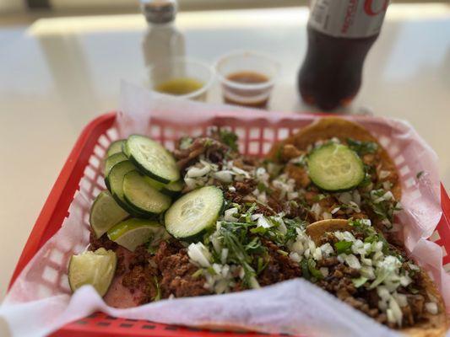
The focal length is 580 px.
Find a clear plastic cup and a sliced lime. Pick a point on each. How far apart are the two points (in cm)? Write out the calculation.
Clear plastic cup: at (181, 78), depth ~ 57.8 cm
Sliced lime: at (136, 232), depth ~ 40.4 cm
Gap in the image plane ~ 13.5 cm
Depth gap = 57.8 - 40.4 = 17.4 cm
Distance = sqrt(gap in the image plane**2 + depth gap**2) = sqrt(13.5**2 + 17.4**2) = 22.0 cm
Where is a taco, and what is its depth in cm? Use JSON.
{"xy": [378, 278], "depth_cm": 36.2}
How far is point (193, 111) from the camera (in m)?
0.49
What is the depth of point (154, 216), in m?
0.41
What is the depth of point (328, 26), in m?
0.48
